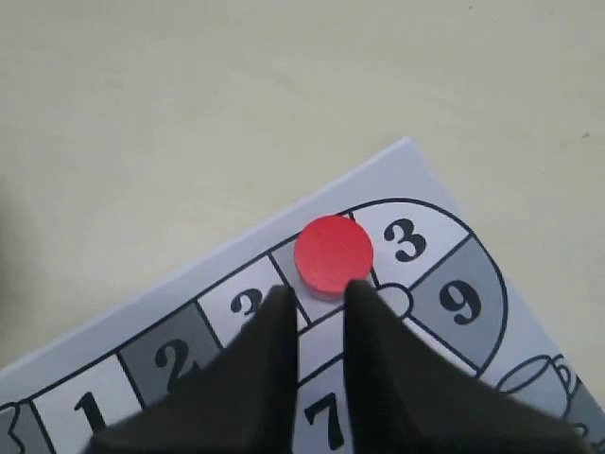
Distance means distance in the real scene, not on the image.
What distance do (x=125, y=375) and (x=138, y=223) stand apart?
79 millimetres

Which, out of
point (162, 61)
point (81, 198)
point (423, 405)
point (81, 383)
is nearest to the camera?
point (423, 405)

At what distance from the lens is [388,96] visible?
276 millimetres

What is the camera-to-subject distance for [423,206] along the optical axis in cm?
25.8

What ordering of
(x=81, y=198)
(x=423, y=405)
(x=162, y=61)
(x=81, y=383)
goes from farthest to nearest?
(x=162, y=61) → (x=81, y=198) → (x=81, y=383) → (x=423, y=405)

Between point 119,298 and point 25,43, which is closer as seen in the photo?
point 119,298

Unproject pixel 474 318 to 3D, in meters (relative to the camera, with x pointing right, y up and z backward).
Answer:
(0.089, -0.057, -0.242)

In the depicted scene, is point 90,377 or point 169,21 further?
point 169,21

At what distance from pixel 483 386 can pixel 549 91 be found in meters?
0.26

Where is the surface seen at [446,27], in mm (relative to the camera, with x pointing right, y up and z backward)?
(89, 111, -288)

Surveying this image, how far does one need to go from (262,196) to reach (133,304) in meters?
0.09

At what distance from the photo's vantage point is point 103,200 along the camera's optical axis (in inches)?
10.39

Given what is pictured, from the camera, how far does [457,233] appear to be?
0.831ft

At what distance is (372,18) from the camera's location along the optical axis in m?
0.29

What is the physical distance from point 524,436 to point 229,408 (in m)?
0.04

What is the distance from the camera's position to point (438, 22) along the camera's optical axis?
0.29m

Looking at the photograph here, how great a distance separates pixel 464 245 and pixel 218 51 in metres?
0.18

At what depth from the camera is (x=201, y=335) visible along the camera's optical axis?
0.24 metres

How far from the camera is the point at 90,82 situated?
286mm

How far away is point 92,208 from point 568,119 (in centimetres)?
27.5

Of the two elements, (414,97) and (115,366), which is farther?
(414,97)

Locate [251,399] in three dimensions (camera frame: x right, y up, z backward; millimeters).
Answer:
(-7, -27, -66)

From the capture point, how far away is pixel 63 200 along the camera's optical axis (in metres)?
0.27
